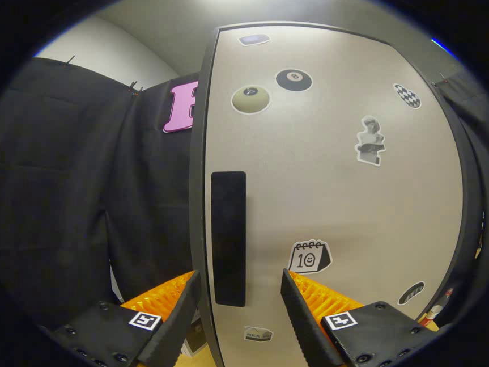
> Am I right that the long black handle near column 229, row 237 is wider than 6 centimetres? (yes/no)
no
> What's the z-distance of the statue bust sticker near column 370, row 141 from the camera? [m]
0.155 metres
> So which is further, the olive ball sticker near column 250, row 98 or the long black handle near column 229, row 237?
the olive ball sticker
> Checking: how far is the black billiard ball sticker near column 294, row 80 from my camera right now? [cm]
16.9 centimetres
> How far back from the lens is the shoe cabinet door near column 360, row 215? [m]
0.161 metres
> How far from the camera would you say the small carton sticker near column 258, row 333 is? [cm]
18.9 centimetres
